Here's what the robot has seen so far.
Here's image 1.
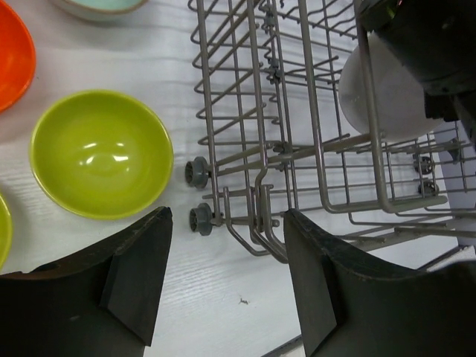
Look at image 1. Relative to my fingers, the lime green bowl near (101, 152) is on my left.
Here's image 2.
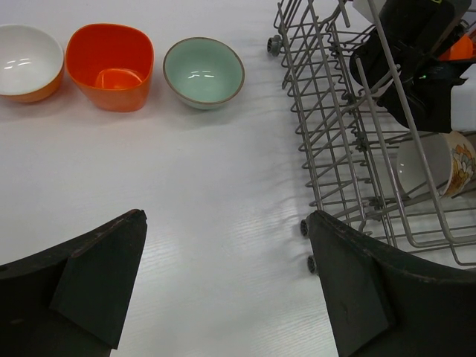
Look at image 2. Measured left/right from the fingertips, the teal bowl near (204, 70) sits 2.0 inches left.
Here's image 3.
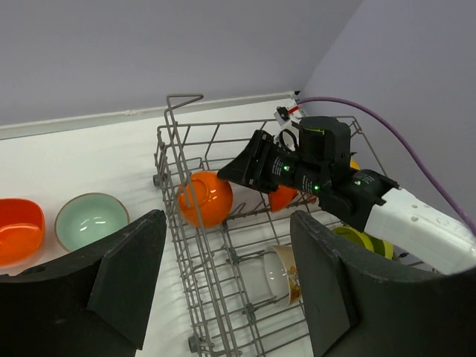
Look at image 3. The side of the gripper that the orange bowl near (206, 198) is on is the left.
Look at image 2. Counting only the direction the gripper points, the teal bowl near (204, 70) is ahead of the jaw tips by 13.8 inches.
